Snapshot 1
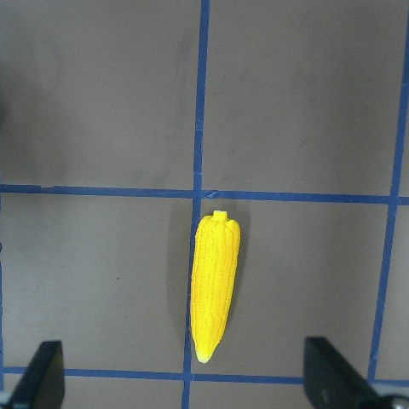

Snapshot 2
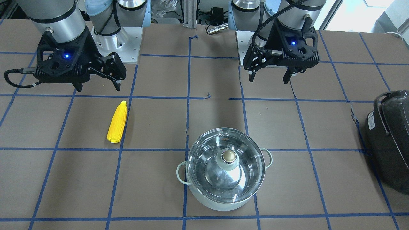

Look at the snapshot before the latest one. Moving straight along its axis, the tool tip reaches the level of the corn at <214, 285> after 28 cm.
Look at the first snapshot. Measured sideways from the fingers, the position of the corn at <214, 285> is 6 cm to the right.
